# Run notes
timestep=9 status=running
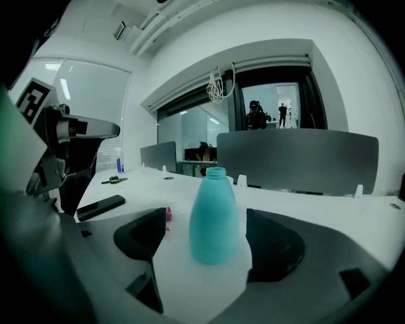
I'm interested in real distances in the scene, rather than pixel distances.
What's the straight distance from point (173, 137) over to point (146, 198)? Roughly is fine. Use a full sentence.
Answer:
The straight-line distance between point (173, 137) and point (146, 198) is 55 in.
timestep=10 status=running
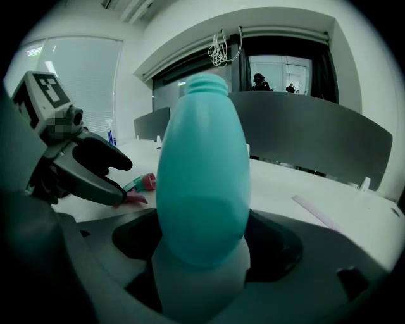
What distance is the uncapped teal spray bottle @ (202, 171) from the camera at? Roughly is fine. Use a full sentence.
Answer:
The uncapped teal spray bottle @ (202, 171) is at a depth of 2 in.
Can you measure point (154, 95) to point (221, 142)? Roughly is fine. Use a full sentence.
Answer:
The distance of point (154, 95) from point (221, 142) is about 73 in.
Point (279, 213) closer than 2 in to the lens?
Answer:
No
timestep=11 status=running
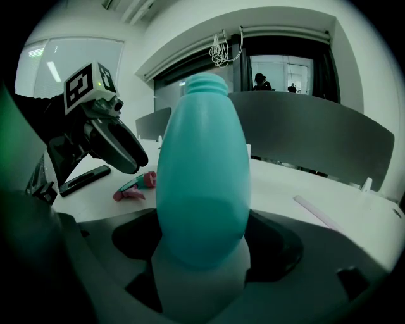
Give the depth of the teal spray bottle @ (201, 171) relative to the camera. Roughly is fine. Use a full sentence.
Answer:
The z-distance from the camera to the teal spray bottle @ (201, 171) is 2 in.
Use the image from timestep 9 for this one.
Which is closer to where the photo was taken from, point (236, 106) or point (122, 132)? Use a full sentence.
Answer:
Of the two, point (236, 106) and point (122, 132), the one nearest the camera is point (236, 106).
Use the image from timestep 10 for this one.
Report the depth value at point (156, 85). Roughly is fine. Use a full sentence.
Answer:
The depth of point (156, 85) is 48 in.
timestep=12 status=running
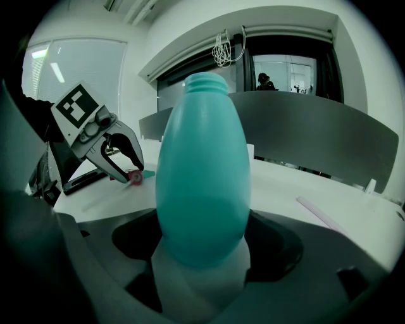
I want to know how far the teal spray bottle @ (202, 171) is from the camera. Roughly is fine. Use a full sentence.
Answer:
The photo places the teal spray bottle @ (202, 171) at a depth of 2 in.
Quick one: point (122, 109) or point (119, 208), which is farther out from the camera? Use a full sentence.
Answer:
Measured from the camera, the farther of point (119, 208) and point (122, 109) is point (122, 109).
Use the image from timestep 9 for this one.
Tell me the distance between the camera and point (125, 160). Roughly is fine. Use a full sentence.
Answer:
Point (125, 160) appears at a camera distance of 48 in.
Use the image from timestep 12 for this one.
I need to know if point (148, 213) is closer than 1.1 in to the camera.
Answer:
No
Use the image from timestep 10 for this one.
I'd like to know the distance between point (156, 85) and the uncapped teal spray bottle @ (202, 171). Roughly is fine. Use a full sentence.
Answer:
The straight-line distance between point (156, 85) and the uncapped teal spray bottle @ (202, 171) is 74 in.
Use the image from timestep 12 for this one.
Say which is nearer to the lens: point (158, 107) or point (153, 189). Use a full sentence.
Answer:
From the camera's viewpoint, the closer of point (158, 107) and point (153, 189) is point (153, 189).
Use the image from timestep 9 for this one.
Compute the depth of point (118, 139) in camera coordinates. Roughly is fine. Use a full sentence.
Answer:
Point (118, 139) has a depth from the camera of 44 in.
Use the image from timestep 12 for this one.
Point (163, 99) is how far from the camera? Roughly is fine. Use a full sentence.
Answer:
Point (163, 99) sits 52 in from the camera.
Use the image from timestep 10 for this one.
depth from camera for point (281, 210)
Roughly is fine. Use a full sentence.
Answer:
Point (281, 210) is at a depth of 5 in.
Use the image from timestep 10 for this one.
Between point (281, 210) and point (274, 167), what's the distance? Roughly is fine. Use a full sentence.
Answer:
The real-world distance between point (281, 210) and point (274, 167) is approximately 8 in.
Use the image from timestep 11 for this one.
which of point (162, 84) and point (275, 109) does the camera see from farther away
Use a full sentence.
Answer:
Comparing point (275, 109) and point (162, 84), the more distant object is point (162, 84).
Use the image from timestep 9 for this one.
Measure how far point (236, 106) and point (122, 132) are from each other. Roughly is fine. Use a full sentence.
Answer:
The distance separating point (236, 106) and point (122, 132) is roughly 61 in.
